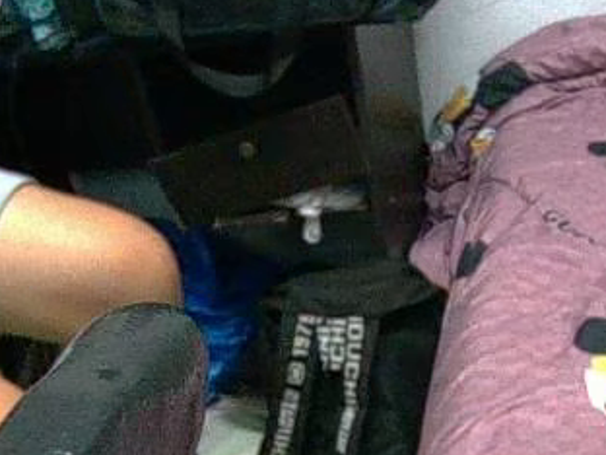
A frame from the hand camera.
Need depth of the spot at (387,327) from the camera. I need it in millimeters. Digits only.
1029
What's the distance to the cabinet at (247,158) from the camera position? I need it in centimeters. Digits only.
105.7
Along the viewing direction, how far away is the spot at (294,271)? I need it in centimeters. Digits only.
113.1
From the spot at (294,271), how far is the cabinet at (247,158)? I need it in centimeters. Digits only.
17.8
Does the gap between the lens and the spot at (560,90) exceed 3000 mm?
No.
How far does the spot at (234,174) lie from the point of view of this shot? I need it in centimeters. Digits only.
107.3
